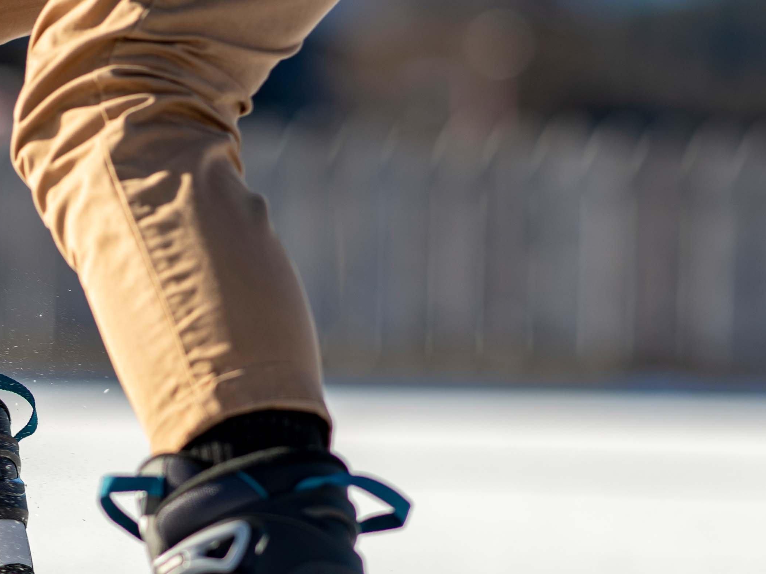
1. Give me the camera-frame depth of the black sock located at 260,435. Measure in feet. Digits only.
5.7
